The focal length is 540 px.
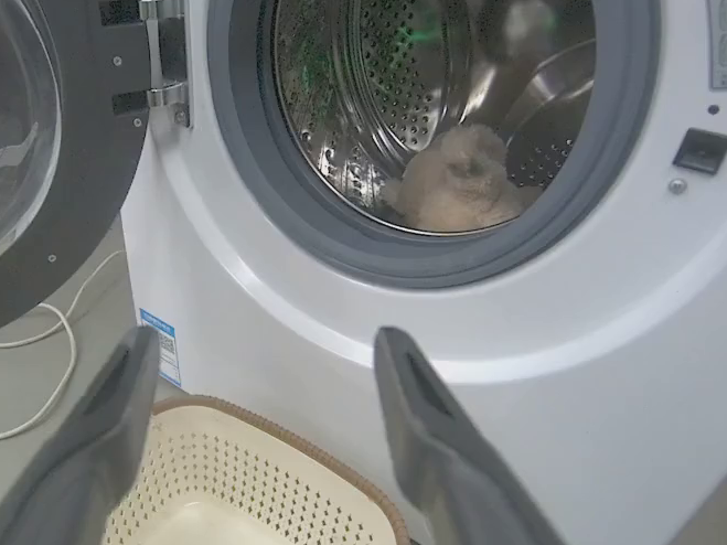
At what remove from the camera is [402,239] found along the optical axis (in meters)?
0.516

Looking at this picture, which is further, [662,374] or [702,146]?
[662,374]

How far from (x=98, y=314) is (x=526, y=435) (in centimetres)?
73.0

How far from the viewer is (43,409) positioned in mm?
688

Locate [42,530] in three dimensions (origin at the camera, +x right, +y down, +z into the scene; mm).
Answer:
(-39, 32, 59)

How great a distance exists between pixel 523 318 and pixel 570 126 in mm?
369

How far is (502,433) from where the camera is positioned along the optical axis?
462mm

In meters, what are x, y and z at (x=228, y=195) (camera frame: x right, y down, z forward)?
(-0.136, -0.078, 0.538)

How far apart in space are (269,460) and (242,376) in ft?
0.369

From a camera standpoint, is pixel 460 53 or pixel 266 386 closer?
pixel 266 386

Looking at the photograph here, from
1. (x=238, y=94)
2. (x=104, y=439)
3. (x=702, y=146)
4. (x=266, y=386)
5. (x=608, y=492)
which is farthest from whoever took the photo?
(x=266, y=386)

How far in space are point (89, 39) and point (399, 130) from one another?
1.648 feet

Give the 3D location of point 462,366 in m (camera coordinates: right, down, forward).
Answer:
(0.080, 0.079, 0.470)

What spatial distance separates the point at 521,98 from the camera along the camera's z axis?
0.742 m

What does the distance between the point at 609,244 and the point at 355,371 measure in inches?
9.45

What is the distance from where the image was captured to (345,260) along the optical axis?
499mm

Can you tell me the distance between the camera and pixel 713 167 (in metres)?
0.338

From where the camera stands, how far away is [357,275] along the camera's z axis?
1.633 ft

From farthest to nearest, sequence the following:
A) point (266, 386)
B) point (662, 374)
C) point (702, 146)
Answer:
point (266, 386), point (662, 374), point (702, 146)

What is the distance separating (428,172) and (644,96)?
0.337m

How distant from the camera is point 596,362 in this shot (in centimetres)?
39.9

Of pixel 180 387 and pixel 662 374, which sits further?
pixel 180 387

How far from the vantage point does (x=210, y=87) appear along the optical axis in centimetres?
49.1
